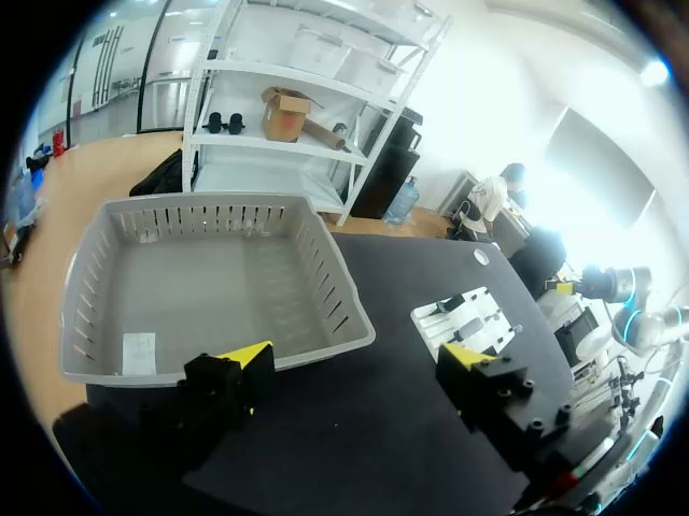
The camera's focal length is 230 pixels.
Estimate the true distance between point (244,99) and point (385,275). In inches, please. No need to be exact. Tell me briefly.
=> 60 inches or so.
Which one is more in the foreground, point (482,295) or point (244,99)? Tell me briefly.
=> Looks like point (482,295).
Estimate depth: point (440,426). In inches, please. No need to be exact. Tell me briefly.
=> 9 inches, roughly.
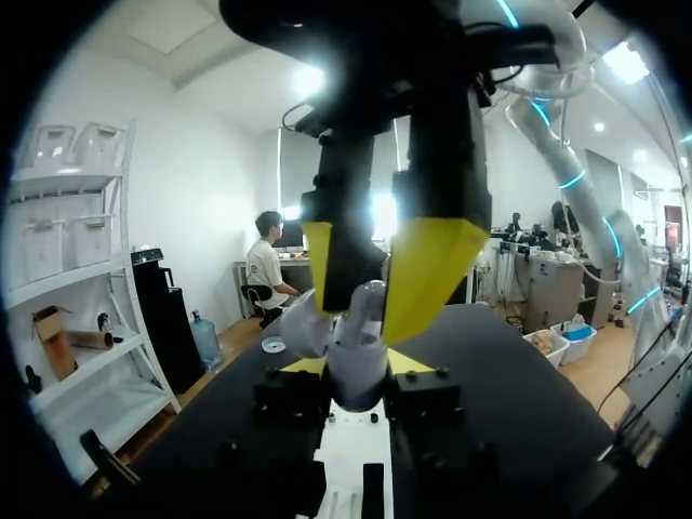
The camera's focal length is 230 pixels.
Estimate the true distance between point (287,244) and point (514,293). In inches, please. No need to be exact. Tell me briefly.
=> 101 inches or so.
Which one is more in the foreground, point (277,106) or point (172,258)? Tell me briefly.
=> Looks like point (172,258).
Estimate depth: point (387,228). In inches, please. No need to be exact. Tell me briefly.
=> 107 inches, roughly.
